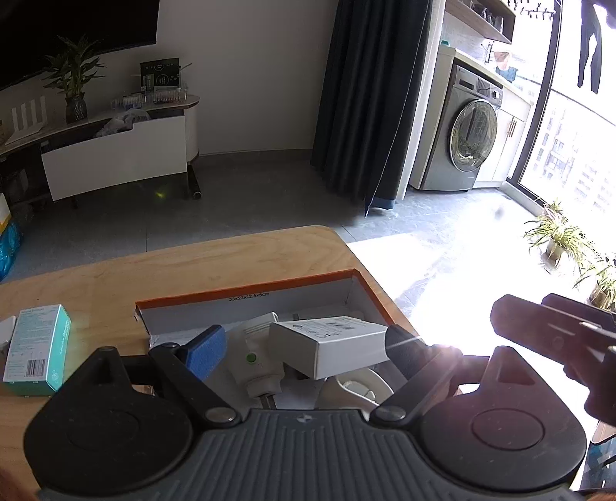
[INFO] range the orange-rimmed cardboard box located at (x=246, y=289) to pixel (x=89, y=119): 117.7 centimeters
[INFO] farthest of pixel (x=235, y=272) and the orange-rimmed cardboard box located at (x=246, y=289): pixel (x=235, y=272)
[INFO] the wooden table located at (x=116, y=270) depth value: 32.0 centimeters
[INFO] the wooden table located at (x=116, y=270) / the TV stand located at (x=116, y=154) distance: 79.4 centimeters
[INFO] lens-to-TV stand located at (x=116, y=154) distance: 83.2 centimeters
[INFO] pixel (x=517, y=85) distance from viewpoint: 160.5 centimeters
